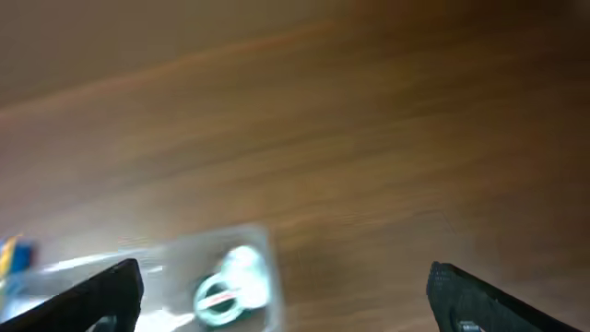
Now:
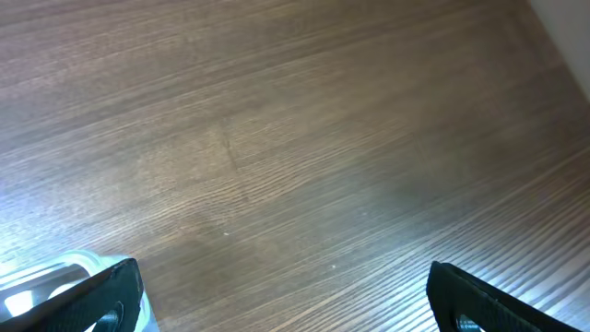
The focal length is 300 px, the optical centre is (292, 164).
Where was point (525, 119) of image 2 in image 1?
out of view
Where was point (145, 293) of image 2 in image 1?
[273, 279]
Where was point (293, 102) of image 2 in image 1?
[401, 150]
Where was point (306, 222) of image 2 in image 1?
[406, 249]
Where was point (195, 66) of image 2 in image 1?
[328, 119]
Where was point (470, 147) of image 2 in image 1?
[582, 205]
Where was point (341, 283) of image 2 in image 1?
hidden
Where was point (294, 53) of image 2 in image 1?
[405, 113]
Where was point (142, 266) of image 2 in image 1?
[274, 258]
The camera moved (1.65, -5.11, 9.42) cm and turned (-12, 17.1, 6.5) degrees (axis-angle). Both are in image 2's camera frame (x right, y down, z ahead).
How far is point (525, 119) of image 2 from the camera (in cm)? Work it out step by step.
In image 1: out of view, so can't triangulate
Depth ≈ 40.2 cm
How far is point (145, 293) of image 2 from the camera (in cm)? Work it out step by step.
In image 1: (273, 279)
Lens distortion: small
Corrected for the turn = (273, 279) rotated by (12, -17.1, -6.5) degrees = (192, 222)
Shift in y = 222 - 293 = -71 px
Pixels from centre = 222 - 164 = 58 px
Depth = (focal length × move down - pixels from centre × move ahead) / shift = (300 × (-5.11) - 58 × 9.42) / (-71) = (-1533 - 546.36) / (-71) = -2079.36 / (-71) = 29.3 cm
